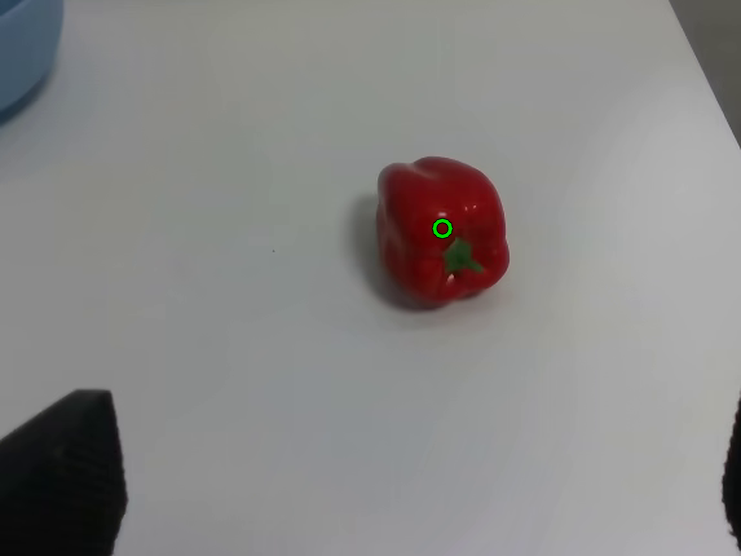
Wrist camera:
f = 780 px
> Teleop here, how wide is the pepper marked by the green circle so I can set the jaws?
roughly 7.3 cm
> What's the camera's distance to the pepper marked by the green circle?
roughly 41.3 cm
